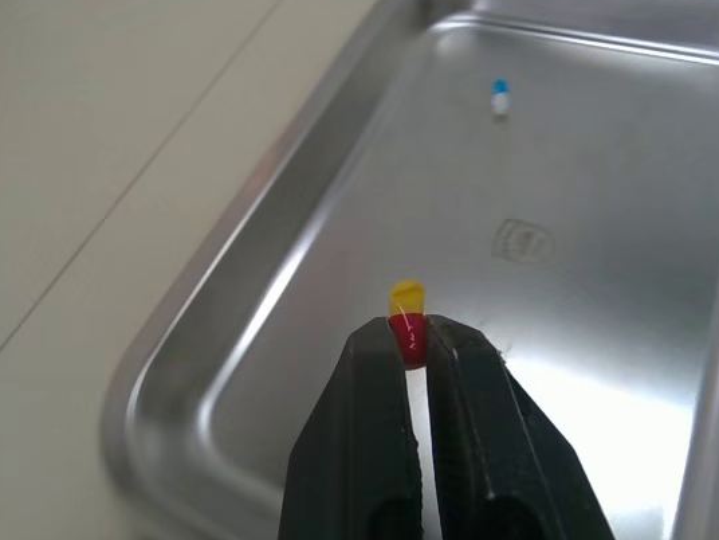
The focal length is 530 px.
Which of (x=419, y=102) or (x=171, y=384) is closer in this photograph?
(x=171, y=384)

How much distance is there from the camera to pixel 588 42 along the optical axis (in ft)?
0.845

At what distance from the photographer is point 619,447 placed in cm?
16.1

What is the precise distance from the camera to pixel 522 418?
66mm

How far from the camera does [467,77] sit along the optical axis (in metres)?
0.265

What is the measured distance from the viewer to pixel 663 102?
0.235 meters

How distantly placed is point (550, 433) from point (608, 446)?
11.7 centimetres

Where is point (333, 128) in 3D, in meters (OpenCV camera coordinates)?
(-0.011, -0.065, 0.243)

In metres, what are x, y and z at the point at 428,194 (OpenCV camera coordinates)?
(0.031, -0.033, 0.229)

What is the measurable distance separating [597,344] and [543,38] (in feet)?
0.541

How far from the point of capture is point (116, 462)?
0.162 metres

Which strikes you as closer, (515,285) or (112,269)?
(515,285)

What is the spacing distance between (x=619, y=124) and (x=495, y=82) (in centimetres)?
6.1

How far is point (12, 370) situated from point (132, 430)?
8.7 centimetres

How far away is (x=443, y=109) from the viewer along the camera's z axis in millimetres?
255

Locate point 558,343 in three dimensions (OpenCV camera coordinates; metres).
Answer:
(0.071, 0.026, 0.184)

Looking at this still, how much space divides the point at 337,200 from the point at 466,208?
0.185 feet

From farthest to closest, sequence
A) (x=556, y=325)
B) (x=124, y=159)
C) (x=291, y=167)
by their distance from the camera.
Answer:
(x=124, y=159) > (x=291, y=167) > (x=556, y=325)

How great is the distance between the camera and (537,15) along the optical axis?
0.863ft

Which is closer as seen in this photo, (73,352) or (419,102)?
(73,352)

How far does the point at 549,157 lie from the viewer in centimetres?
23.0

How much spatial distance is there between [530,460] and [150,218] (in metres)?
0.227

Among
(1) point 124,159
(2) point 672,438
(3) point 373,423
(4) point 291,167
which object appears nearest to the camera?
(3) point 373,423
